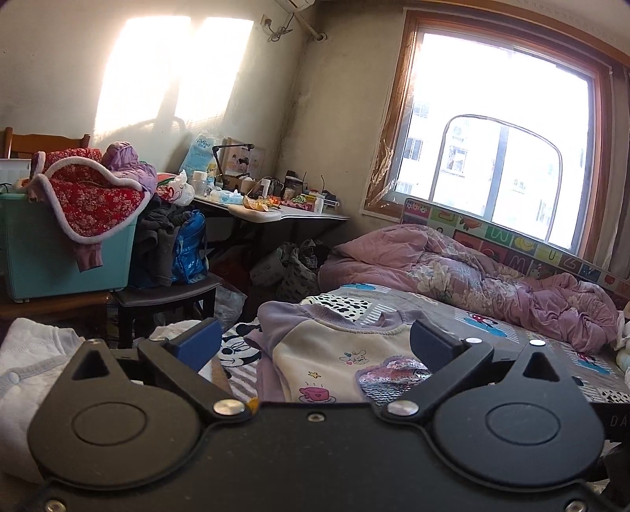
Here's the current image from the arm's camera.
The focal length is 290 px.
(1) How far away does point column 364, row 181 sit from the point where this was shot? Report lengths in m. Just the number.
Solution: 1.87
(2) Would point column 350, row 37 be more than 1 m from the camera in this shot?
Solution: yes
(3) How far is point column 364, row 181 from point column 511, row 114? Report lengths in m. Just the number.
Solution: 1.11
